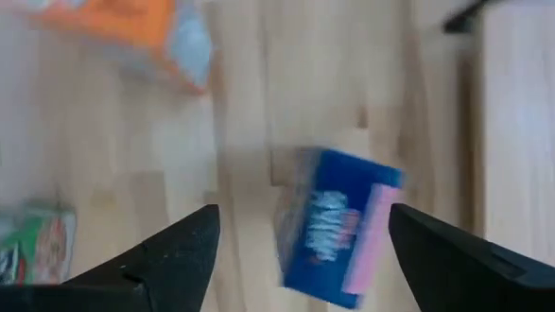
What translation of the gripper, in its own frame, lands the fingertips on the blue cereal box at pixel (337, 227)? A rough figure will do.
right by 2 centimeters, then down by 2 centimeters, then forward by 3 centimeters
